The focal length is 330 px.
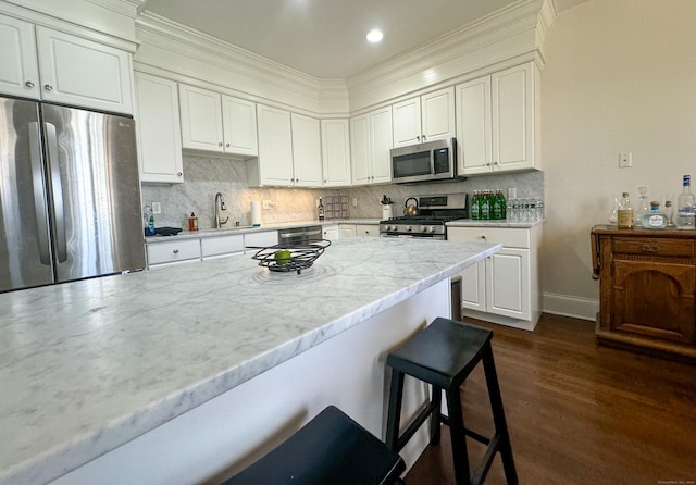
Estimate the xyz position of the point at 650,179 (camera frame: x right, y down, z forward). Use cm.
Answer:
(241, -50, 259)

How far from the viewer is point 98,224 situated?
2.15 m

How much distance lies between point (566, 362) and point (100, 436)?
2.61 m

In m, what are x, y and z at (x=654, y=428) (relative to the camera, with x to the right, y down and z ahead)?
(1.46, 0.89, 1.55)

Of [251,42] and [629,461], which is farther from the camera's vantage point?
[251,42]

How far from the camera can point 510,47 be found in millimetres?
2830

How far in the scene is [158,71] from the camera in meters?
2.78

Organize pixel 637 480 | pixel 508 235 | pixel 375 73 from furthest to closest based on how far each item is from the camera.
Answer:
pixel 375 73
pixel 508 235
pixel 637 480

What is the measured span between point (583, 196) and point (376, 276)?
2870 millimetres

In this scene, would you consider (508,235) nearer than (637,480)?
No

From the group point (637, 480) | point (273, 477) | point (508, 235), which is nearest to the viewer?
point (273, 477)

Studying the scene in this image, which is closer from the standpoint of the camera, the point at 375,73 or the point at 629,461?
the point at 629,461

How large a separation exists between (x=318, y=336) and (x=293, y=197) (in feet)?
12.6

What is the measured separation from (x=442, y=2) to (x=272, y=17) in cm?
140

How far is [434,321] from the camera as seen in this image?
1.35m

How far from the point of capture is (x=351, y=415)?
3.49 ft

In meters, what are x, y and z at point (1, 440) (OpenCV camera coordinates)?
(-0.33, 0.19, 0.31)

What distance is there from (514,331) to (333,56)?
3.24m

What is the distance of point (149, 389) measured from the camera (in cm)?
40

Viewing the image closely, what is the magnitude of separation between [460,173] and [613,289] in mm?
1594

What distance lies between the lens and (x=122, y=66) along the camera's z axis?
2.33 metres

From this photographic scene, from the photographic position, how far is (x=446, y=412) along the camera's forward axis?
64.1 inches

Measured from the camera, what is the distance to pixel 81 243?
6.85 feet
